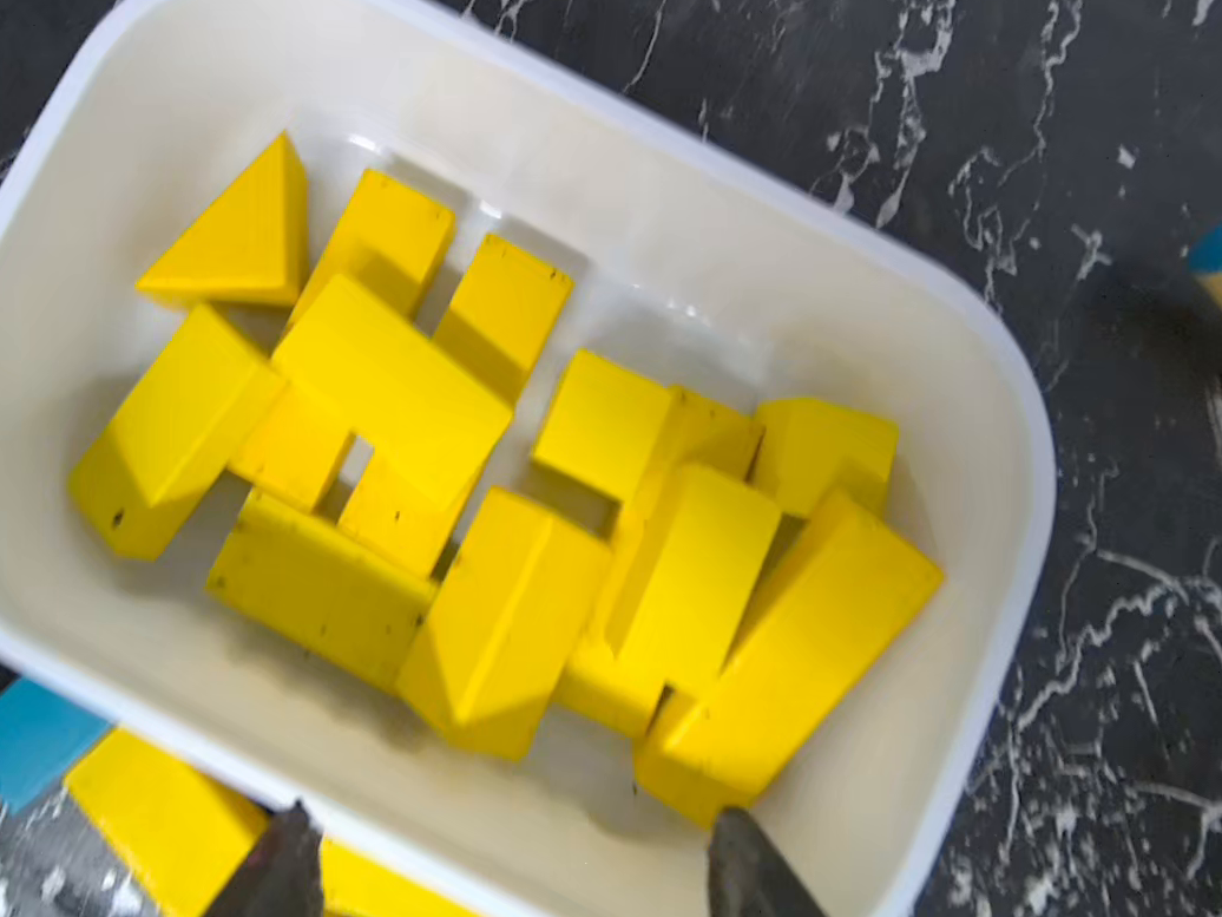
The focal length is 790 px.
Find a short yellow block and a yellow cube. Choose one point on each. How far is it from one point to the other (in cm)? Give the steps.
Short yellow block: pixel (208, 391), depth: about 21.3 cm
Yellow cube: pixel (294, 577), depth: about 21.9 cm
Offset across the image: about 5.2 cm
Depth offset = 21.9 - 21.3 = 0.6 cm
Total distance = sqrt(offset across the image^2 + depth offset^2) = sqrt(5.2^2 + 0.6^2) = 5.2 cm
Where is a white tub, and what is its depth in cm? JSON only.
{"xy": [262, 41], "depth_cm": 19.6}
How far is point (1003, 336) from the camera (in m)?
0.187
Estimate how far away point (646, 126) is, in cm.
18.5
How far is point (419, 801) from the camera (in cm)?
18.3
